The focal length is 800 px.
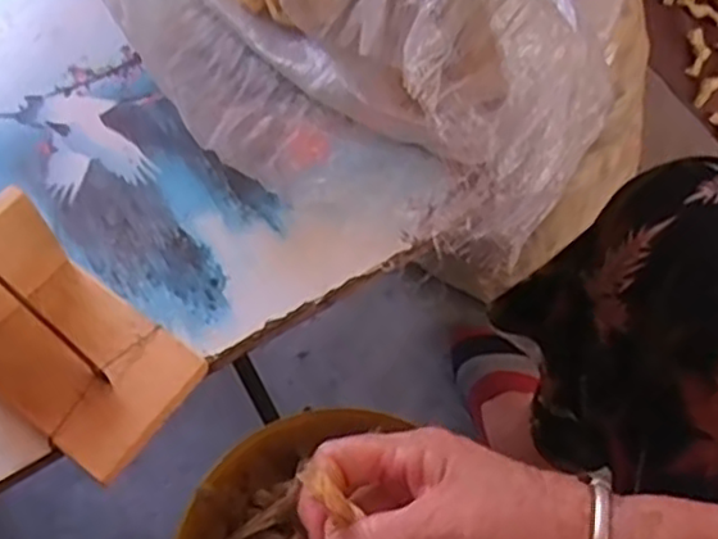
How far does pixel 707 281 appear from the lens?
440mm

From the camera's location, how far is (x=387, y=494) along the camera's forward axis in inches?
13.94

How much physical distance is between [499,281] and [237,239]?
1.604ft

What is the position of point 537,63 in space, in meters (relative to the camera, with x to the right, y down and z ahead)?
(0.084, -0.097, 0.378)

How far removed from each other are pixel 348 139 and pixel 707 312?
21.7 cm

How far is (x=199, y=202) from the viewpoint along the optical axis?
1.445 feet

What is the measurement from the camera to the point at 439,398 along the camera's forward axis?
2.980ft

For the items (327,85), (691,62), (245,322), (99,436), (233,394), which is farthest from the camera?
(691,62)

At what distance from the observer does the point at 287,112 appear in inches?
18.04

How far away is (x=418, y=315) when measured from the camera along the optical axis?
0.929 metres

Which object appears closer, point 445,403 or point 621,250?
point 621,250

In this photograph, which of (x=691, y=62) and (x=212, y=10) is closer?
(x=212, y=10)

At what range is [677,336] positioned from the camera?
0.444 m

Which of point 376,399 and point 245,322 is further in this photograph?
point 376,399

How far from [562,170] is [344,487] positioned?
19.6 centimetres

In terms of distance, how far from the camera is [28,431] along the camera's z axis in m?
0.372

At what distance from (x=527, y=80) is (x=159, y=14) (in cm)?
25.2

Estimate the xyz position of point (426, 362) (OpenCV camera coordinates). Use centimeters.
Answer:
(7.7, 10.7, 91.8)

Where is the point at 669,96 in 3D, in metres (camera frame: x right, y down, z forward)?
(0.411, -0.228, 1.074)

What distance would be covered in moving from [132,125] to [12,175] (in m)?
0.074

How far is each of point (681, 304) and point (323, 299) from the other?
0.640ft

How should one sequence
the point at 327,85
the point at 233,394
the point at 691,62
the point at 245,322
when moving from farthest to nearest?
the point at 691,62, the point at 233,394, the point at 327,85, the point at 245,322

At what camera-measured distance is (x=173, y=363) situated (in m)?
0.378
